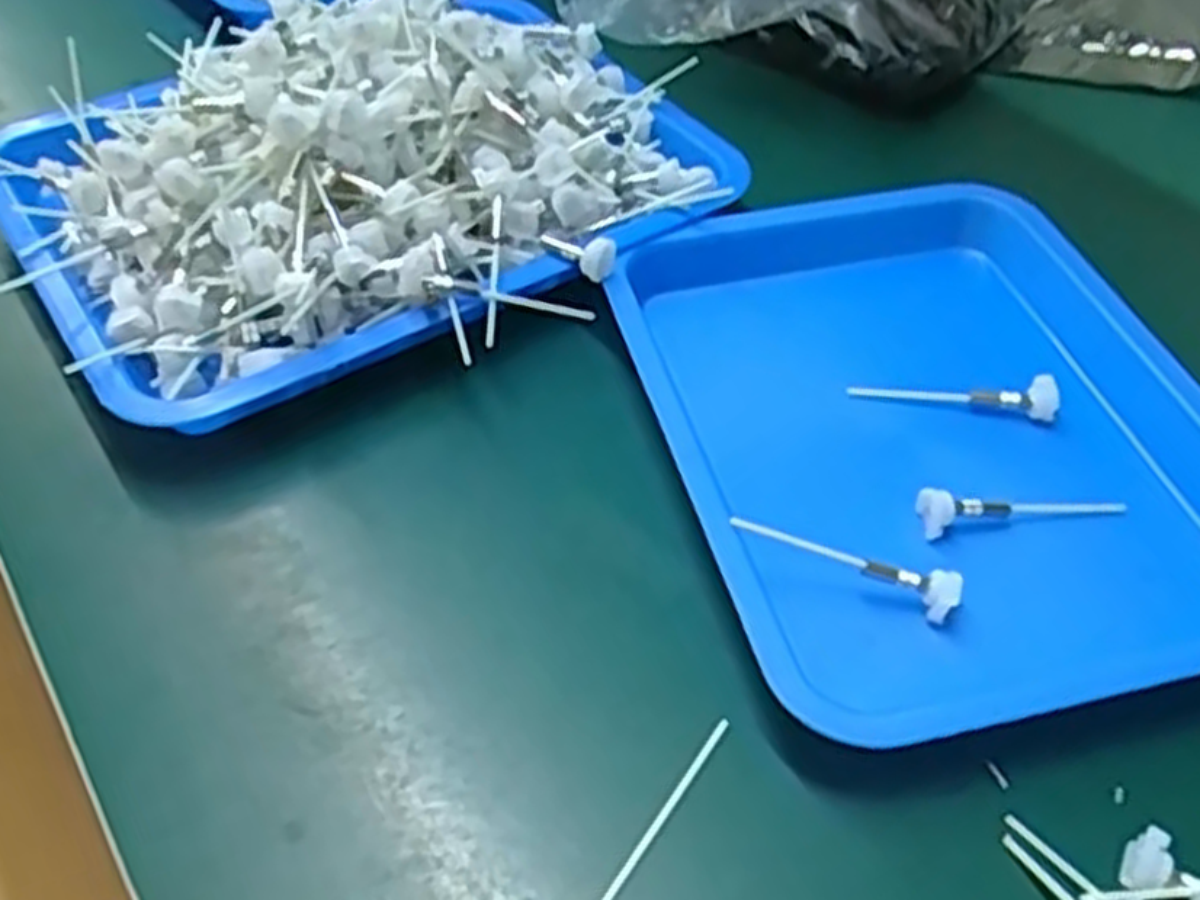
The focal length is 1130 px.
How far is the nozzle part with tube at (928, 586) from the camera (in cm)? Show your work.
Edges: (732, 526), (963, 584)
Physical span ≈ 9.0 cm
Span in pixels = √((963 − 732)² + (584 − 526)²) = 238 px
Distance = focal length × physical span ÷ span in pixels = 1130 × 9.0 ÷ 238 = 42.7 cm
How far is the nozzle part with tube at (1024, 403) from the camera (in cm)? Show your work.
Edges: (848, 387), (1057, 414)
Physical span ≈ 9.2 cm
Span in pixels = √((1057 − 848)² + (414 − 387)²) = 211 px
Distance = focal length × physical span ÷ span in pixels = 1130 × 9.2 ÷ 211 = 49.3 cm
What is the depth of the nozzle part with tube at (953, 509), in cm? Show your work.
Edges: (916, 511), (1126, 511)
Physical span ≈ 8.4 cm
Span in pixels = 1126 − 916 = 210 px
Distance = focal length × physical span ÷ span in pixels = 1130 × 8.4 ÷ 210 = 45.2 cm
